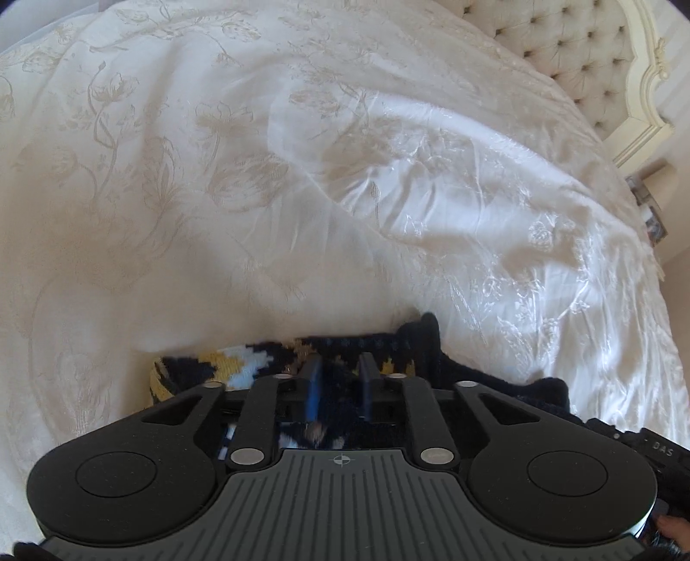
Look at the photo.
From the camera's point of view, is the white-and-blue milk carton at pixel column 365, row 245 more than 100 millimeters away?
No white-and-blue milk carton visible
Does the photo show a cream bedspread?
Yep
